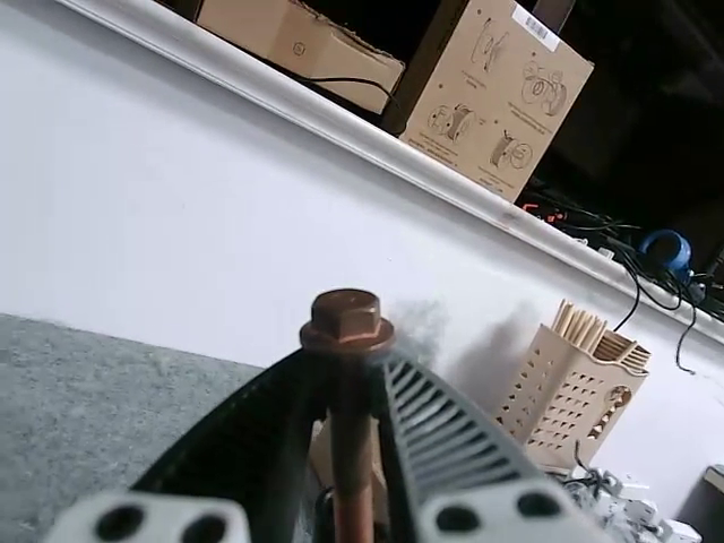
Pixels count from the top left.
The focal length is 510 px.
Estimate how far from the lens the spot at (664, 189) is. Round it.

~88 cm

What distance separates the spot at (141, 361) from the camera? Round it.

~43 cm

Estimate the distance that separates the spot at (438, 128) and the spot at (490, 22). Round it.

~11 cm

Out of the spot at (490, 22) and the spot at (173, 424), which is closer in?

The spot at (173, 424)

